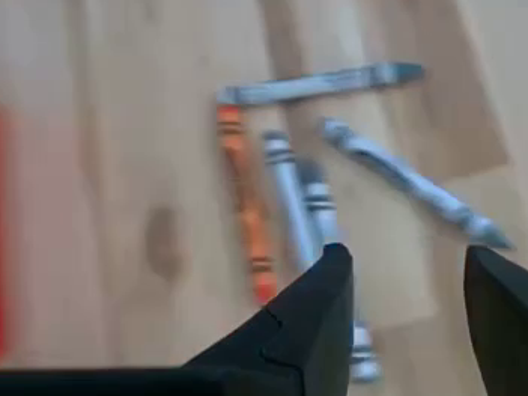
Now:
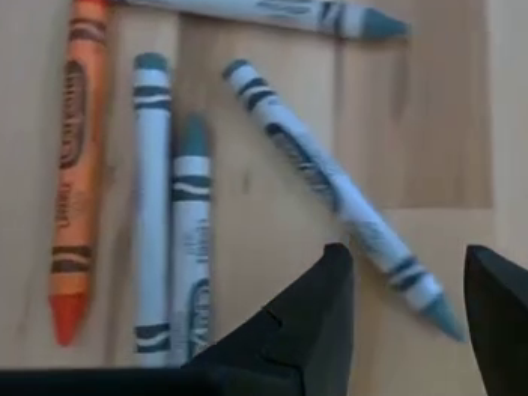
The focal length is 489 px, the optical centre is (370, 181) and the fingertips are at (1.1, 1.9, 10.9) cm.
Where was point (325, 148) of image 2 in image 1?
[391, 155]
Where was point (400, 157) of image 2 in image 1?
[441, 147]
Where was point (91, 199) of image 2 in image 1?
[260, 227]
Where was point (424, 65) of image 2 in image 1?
[440, 86]
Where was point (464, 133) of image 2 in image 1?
[477, 120]
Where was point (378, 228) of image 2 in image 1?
[439, 195]
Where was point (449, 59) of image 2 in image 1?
[454, 77]
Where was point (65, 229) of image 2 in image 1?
[251, 248]
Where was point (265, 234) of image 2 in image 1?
[370, 219]
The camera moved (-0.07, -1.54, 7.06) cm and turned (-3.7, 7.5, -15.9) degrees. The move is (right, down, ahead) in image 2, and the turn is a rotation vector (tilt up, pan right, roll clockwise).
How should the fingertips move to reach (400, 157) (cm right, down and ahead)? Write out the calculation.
In image 1: (441, 147)
Lens distortion: small
With the camera's turn undone = (441, 147) rotated by (3.7, -7.5, 15.9) degrees = (388, 128)
Shift in y = 128 - 157 = -29 px
Pixels from centre = 128 - 181 = -53 px
Depth = (focal length · move down - pixels from centre · move ahead) / shift = (489 · (-1.54) - (-53) · 7.06) / (-29) = (-753.06 - (-374.18)) / (-29) = -378.88 / (-29) = 13.1 cm
Right of the camera = (x - centre x) · depth / focal length = (400 - 370) · 13.1 / 489 = 0.8 cm
Down from the camera = (y - centre y) · depth / focal length = (157 - 181) · 13.1 / 489 = -0.6 cm
From the fingertips = (right, down, depth) - fingertips = (0.8, -0.6, 13.1) - (1.1, 1.9, 10.9) = (-0.3, -2.5, 2.2) cm
Would the fingertips close on that exact spot? no
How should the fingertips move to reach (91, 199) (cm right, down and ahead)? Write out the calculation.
In image 1: (260, 227)
Lens distortion: small
With the camera's turn undone = (260, 227) rotated by (3.7, -7.5, 15.9) degrees = (187, 155)
Shift in x = 187 - 91 = 96 px
Pixels from centre = 187 - 370 = -183 px
Depth = (focal length · move right - pixels from centre · move ahead) / shift = (489 · (-0.07) - (-183) · 7.06) / 96 = (-34.23 - (-1291.98)) / 96 = 1257.75 / 96 = 13.1 cm
Right of the camera = (x - centre x) · depth / focal length = (91 - 370) · 13.1 / 489 = -7.5 cm
Down from the camera = (y - centre y) · depth / focal length = (199 - 181) · 13.1 / 489 = 0.5 cm
From the fingertips = (right, down, depth) - fingertips = (-7.5, 0.5, 13.1) - (1.1, 1.9, 10.9) = (-8.6, -1.4, 2.2) cm
Would the fingertips close on that exact spot? no
